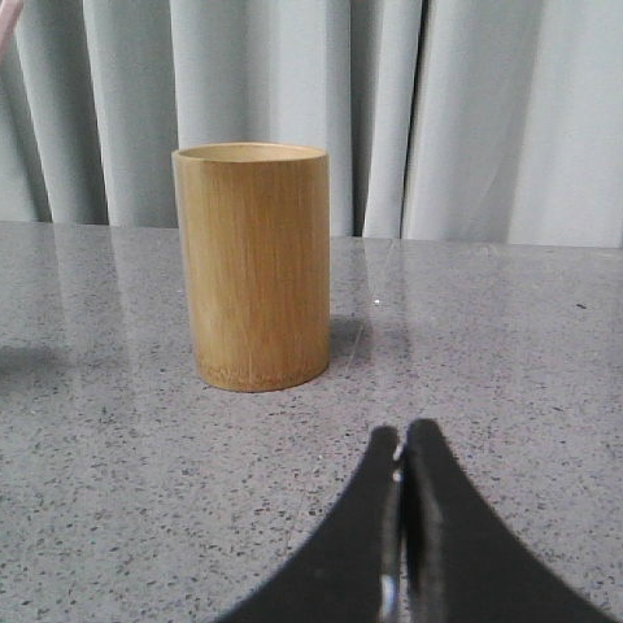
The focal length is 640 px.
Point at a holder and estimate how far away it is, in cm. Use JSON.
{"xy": [253, 266], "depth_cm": 33.4}
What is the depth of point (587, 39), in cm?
63.8
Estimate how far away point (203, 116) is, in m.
0.668
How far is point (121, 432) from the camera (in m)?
0.317
